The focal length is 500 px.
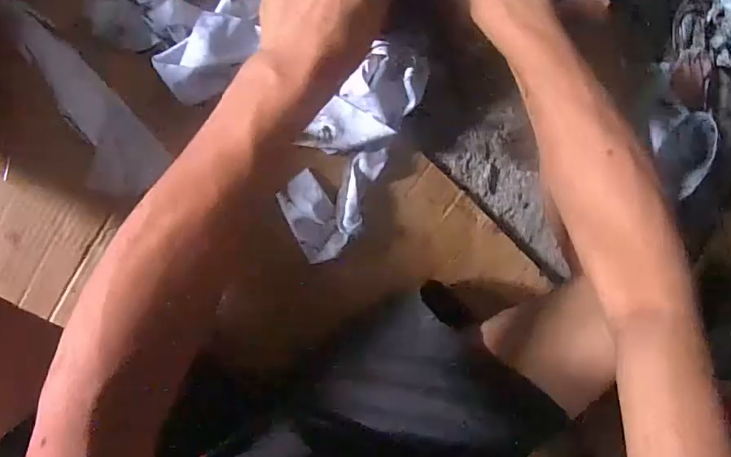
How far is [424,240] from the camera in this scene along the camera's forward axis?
1.894 feet

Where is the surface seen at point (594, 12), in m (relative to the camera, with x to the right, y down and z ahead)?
(0.273, -0.259, 0.509)

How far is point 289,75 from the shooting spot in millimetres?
286

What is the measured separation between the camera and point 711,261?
0.851 meters

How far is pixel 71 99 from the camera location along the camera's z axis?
394 mm

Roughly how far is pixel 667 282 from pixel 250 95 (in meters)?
0.276

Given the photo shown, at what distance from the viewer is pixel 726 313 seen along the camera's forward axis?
831mm

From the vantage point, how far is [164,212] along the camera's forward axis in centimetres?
25.3

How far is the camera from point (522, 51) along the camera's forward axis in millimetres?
323

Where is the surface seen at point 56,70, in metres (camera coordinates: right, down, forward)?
(-0.280, -0.154, 0.383)

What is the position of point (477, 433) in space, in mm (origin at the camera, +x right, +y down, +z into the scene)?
(124, 217, 498)

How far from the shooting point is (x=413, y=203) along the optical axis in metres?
0.574

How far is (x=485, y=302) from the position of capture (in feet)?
2.000
